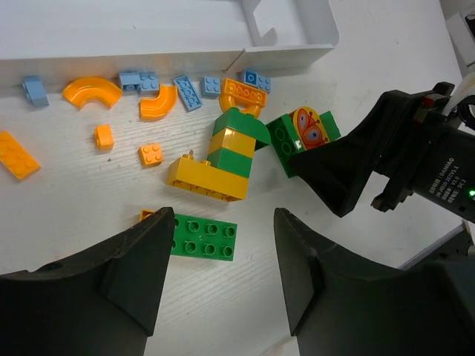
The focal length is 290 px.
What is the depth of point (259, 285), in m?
0.282
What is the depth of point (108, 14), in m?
0.245
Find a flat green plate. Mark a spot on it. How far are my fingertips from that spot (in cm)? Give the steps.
Where the fingertips would meet: at (227, 213), depth ≈ 14.9 cm
Flat green plate: at (204, 239), depth ≈ 23.2 cm
Ahead = object depth − fingertip depth = 23.2 − 14.9 = 8.3 cm
Right of the fingertips ≈ -2.2 cm
Down from the fingertips ≈ 3.0 cm
Total distance = √(ahead² + right² + down²) = √(8.3² + (-2.2)² + 3.0²) = 9.1 cm
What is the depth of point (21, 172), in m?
0.196
